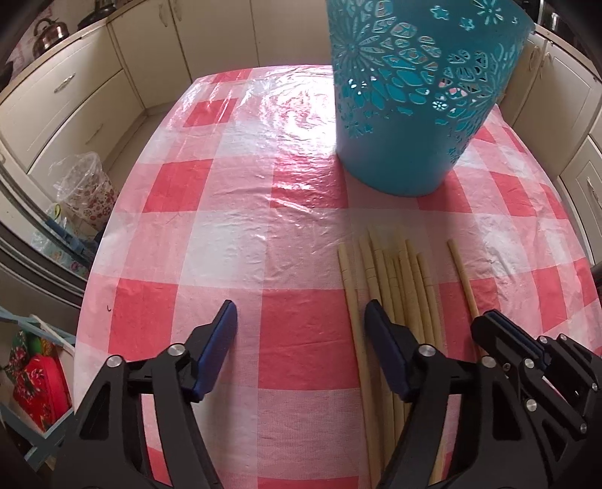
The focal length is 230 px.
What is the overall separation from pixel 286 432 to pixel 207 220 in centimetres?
14.2

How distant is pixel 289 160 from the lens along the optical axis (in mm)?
177

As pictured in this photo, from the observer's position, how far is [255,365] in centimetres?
10.9

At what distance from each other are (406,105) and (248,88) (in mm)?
232

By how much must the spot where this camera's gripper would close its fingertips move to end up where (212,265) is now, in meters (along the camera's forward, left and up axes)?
(0.007, 0.054, 0.022)

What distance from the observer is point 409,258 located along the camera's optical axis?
0.447 ft

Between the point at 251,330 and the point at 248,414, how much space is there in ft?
0.157

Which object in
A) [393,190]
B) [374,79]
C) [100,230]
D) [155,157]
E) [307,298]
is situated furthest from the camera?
[100,230]

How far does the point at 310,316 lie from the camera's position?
4.80 inches

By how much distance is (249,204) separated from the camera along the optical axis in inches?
6.21

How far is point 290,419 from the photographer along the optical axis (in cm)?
9.5

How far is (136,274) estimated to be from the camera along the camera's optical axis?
5.22 inches

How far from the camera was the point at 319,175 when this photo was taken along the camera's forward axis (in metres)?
0.169

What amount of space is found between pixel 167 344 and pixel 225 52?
45.95 inches

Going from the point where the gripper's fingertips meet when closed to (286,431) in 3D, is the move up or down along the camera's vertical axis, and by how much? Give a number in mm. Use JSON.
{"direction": "down", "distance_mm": 62}

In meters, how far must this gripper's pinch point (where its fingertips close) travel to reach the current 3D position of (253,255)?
0.040

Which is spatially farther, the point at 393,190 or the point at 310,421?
the point at 393,190

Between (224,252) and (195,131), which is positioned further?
(195,131)

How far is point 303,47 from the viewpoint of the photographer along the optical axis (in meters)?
0.741

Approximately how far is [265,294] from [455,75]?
5.97 inches

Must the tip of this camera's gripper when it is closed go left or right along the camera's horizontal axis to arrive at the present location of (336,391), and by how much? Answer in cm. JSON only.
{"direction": "right", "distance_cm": 2.0}

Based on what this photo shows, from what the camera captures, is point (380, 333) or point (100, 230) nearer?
point (380, 333)

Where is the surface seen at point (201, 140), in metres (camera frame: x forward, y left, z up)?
(0.194, 0.095, 0.101)

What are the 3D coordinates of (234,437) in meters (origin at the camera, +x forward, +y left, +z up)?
(0.088, 0.034, -0.104)

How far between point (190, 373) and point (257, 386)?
0.169 feet

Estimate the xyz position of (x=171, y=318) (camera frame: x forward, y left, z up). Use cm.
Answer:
(12.0, 7.8, -4.5)

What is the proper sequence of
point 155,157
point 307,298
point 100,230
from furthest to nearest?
1. point 100,230
2. point 155,157
3. point 307,298
